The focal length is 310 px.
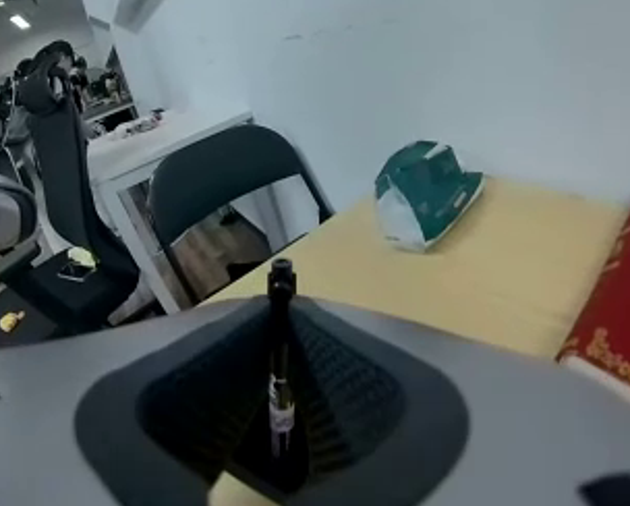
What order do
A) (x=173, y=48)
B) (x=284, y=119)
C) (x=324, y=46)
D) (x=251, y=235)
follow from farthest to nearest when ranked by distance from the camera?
(x=251, y=235) > (x=173, y=48) > (x=284, y=119) > (x=324, y=46)

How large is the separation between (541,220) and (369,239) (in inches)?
8.87

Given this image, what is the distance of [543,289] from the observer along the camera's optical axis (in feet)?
0.989

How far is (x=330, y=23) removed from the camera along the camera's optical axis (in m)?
0.506

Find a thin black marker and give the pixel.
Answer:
[282, 368]

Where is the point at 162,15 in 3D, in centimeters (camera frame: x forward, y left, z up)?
(117.9, 79.8, 118.6)

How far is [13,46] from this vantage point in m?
2.659

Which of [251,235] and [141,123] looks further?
[251,235]

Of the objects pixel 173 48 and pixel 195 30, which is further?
pixel 173 48

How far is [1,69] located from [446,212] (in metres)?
5.823

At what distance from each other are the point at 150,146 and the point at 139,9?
1.413 metres

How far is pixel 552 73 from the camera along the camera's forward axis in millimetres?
303

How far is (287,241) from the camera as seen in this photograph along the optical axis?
141.0 cm

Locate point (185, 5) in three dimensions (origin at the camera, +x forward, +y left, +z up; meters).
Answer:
(0.923, 0.526, 0.973)

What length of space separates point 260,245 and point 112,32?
2.193 meters

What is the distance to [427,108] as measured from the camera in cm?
48.1

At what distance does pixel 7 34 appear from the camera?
8.198ft

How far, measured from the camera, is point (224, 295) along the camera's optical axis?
0.414m
